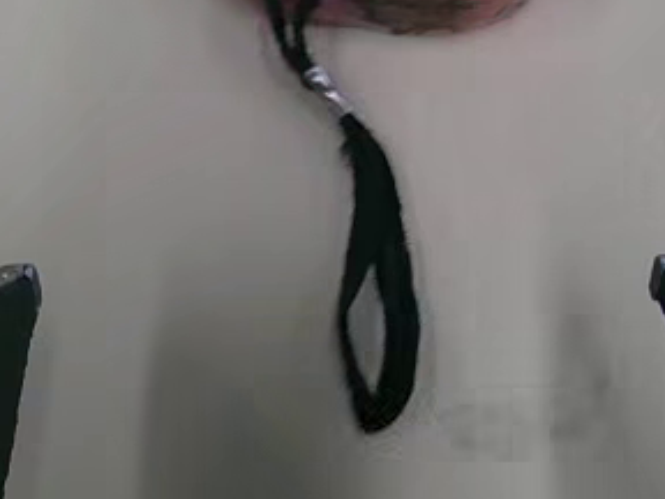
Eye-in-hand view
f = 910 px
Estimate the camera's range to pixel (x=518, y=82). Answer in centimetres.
14.9cm.
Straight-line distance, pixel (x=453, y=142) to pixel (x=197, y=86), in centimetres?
4.2cm.
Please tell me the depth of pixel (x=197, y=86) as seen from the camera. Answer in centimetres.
14.5cm.
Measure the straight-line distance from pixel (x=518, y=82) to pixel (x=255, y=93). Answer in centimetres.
4.3cm.
